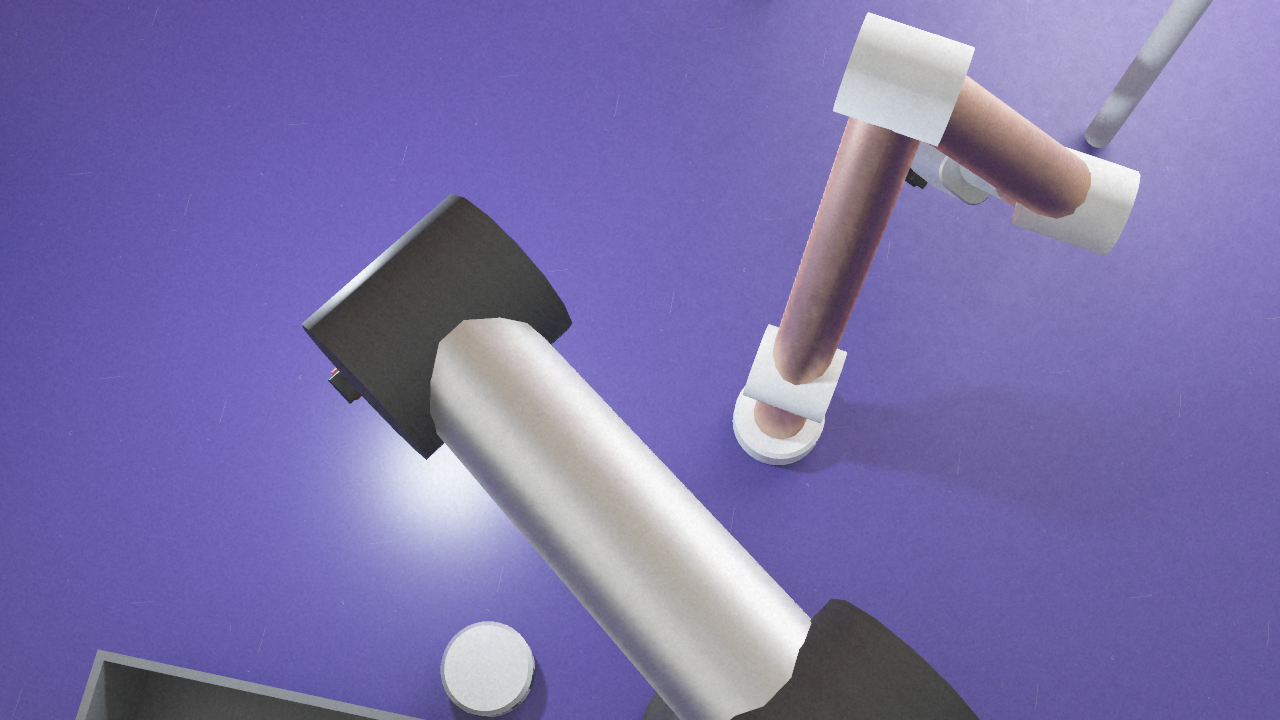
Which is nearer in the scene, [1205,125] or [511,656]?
[511,656]

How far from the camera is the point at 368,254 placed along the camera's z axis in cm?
141.0

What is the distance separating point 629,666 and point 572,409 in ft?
1.965

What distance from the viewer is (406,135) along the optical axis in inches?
57.08

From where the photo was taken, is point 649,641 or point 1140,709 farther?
point 1140,709

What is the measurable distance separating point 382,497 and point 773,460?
382mm

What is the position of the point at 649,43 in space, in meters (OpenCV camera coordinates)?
(0.010, -0.343, 1.482)

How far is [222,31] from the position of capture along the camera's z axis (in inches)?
58.56

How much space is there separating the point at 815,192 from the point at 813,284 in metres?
0.397

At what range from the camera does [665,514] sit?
71.0 centimetres

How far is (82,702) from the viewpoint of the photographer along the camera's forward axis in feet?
3.806

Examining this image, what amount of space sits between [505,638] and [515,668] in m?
0.029

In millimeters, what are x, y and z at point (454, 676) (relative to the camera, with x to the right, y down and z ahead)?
(-169, 289, 1249)

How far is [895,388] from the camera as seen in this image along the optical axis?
1366 millimetres

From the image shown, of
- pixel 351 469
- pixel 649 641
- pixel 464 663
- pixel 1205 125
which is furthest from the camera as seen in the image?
pixel 1205 125

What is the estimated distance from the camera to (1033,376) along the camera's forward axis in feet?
4.492

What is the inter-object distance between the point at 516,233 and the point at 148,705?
578 mm

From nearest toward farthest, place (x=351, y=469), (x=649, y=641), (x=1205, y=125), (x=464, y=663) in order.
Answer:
(x=649, y=641) < (x=464, y=663) < (x=351, y=469) < (x=1205, y=125)

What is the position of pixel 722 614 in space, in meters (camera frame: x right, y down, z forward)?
(0.041, 0.126, 0.677)

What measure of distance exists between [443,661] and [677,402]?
1.107 feet

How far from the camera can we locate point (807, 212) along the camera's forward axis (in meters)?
1.423

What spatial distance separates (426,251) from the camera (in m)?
0.790
